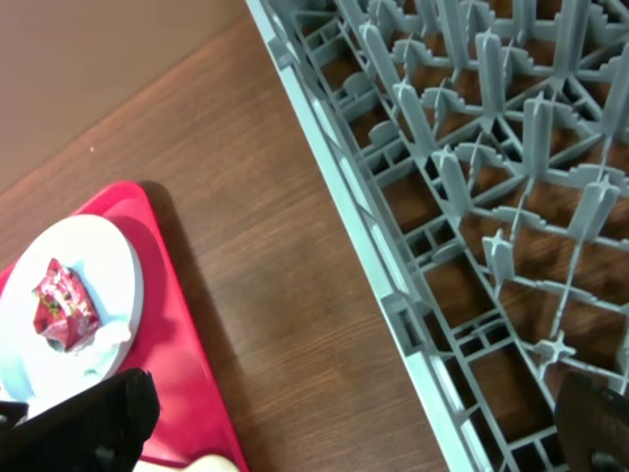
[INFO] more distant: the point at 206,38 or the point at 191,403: the point at 206,38
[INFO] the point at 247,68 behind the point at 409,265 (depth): 156 mm
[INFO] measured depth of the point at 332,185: 230 mm
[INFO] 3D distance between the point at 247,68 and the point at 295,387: 306 mm
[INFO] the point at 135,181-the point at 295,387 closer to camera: the point at 295,387
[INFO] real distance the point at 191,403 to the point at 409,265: 209 mm
